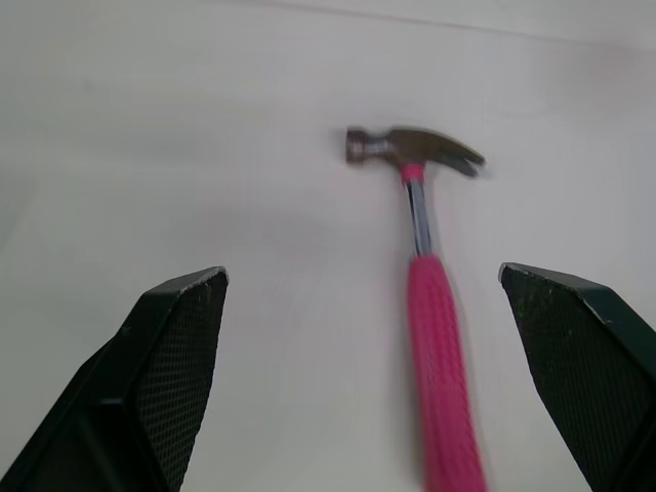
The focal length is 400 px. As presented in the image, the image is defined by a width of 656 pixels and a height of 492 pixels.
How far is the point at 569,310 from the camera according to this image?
0.074 metres

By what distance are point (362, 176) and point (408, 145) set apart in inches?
1.21

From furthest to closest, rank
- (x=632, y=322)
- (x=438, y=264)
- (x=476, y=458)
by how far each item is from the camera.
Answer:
(x=438, y=264)
(x=476, y=458)
(x=632, y=322)

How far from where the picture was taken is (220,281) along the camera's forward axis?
0.329ft

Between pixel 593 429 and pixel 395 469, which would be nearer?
pixel 593 429

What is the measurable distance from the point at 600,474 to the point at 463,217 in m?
0.163

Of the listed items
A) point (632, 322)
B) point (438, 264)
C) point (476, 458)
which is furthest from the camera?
point (438, 264)

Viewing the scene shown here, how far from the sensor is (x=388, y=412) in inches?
6.88

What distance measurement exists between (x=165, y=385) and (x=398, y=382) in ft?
0.441

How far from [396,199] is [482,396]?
10.8 cm

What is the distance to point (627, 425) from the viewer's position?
0.060m

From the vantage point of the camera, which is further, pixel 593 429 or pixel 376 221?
pixel 376 221

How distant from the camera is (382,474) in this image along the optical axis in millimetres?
164

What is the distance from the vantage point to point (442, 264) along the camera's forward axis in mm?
204

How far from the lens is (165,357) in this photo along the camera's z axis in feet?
0.217

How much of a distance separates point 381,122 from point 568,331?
0.195 metres

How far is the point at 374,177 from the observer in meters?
0.229

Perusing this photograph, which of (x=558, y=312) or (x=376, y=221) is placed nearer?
(x=558, y=312)

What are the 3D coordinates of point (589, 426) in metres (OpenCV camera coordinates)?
(0.045, 0.031, 0.069)

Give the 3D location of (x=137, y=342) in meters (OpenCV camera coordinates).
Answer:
(-0.030, 0.015, 0.063)

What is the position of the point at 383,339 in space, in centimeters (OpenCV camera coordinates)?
(2.6, 4.3, 18.8)

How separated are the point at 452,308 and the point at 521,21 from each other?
23.6cm

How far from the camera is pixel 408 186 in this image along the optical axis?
0.722ft
